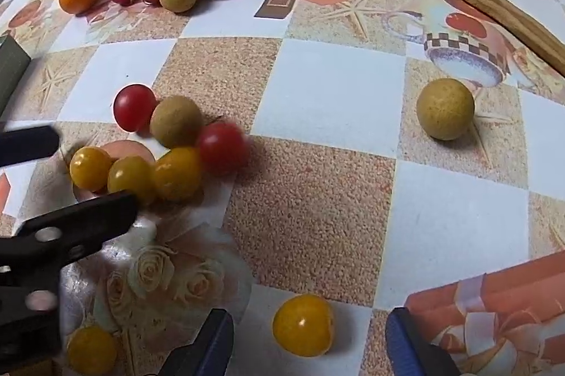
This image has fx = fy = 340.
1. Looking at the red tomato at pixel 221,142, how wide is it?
2.0 cm.
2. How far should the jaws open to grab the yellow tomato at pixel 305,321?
2.1 cm.
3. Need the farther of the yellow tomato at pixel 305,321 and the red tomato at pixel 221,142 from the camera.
The red tomato.
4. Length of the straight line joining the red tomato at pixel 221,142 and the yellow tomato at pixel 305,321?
7.6 cm.
